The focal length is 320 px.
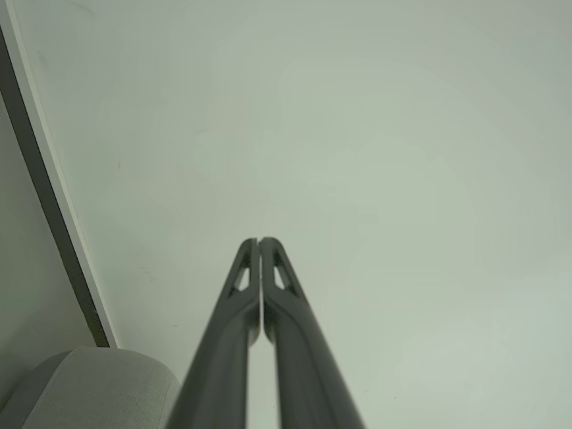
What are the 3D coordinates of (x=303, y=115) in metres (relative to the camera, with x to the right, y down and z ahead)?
(0.032, -0.186, 0.612)

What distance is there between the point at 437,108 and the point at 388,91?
0.101m

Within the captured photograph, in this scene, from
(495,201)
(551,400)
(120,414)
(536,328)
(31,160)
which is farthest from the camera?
(551,400)

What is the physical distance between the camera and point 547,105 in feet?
2.062

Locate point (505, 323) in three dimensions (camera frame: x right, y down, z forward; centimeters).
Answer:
(59.9, 29.9, 92.1)

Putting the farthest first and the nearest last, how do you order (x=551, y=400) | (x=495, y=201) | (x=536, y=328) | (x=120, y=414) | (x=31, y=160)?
(x=551, y=400) > (x=536, y=328) > (x=495, y=201) > (x=31, y=160) > (x=120, y=414)

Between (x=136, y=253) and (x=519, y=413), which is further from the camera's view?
(x=519, y=413)

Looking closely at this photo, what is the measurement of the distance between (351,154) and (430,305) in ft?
1.600

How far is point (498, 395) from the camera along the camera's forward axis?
1104mm

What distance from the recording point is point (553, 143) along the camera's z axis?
2.185 ft

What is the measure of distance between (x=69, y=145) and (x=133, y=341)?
23.66 inches

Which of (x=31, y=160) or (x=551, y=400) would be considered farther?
(x=551, y=400)

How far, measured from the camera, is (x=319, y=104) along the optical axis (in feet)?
1.981

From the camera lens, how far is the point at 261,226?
0.728 meters

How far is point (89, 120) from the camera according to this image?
1.926ft

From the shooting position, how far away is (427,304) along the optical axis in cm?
87.4

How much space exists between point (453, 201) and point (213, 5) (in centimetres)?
60.4

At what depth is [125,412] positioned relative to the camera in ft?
1.731

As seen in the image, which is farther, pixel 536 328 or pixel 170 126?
pixel 536 328

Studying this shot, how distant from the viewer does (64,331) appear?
29.65 inches

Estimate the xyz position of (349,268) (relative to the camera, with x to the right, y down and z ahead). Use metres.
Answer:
(0.154, 0.131, 0.801)

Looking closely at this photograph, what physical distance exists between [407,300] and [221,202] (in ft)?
1.787

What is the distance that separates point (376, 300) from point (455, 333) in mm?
274
